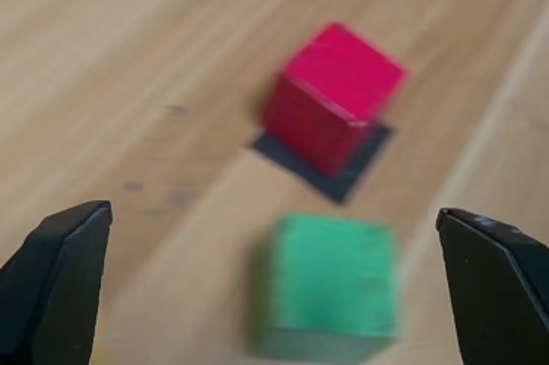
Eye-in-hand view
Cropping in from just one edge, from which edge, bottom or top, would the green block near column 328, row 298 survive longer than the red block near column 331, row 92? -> top
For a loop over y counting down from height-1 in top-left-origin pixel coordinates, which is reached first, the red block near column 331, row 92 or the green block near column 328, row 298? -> the green block
